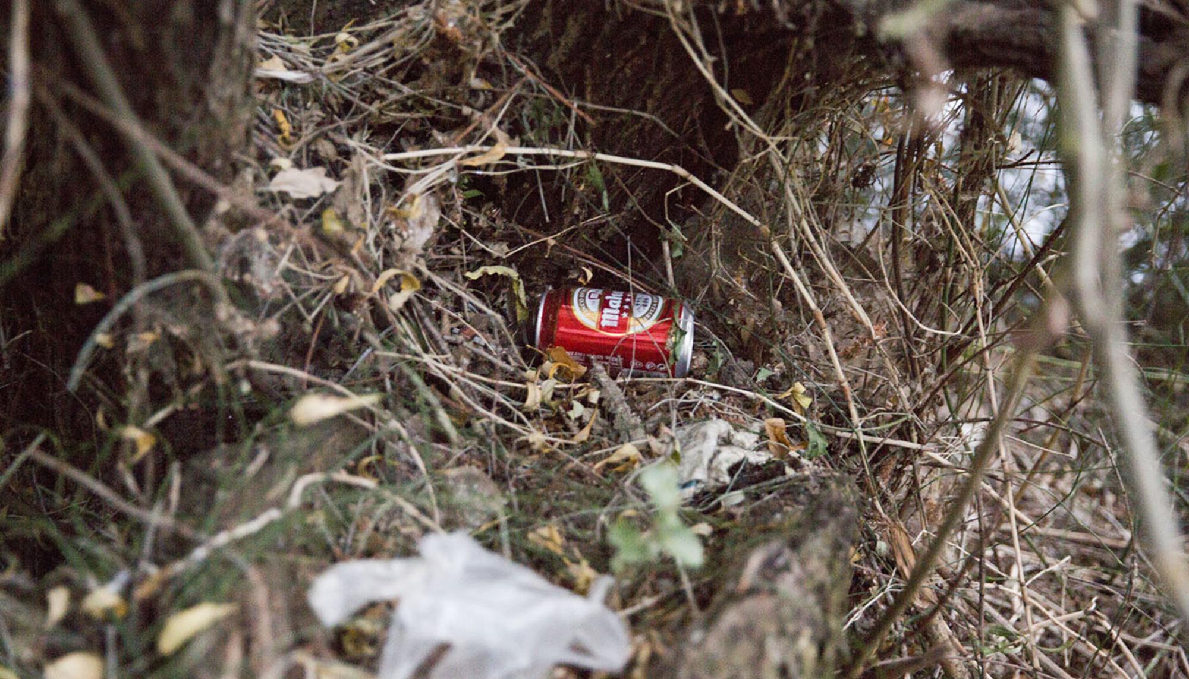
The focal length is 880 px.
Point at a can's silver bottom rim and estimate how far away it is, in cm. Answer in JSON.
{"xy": [685, 342], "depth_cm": 66.6}
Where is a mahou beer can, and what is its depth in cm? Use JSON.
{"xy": [618, 330], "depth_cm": 66.5}
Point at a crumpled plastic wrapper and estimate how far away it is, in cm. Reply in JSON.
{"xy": [714, 454], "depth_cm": 57.9}
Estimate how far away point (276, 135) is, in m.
0.537
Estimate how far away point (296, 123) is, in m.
0.556
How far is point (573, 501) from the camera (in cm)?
52.2
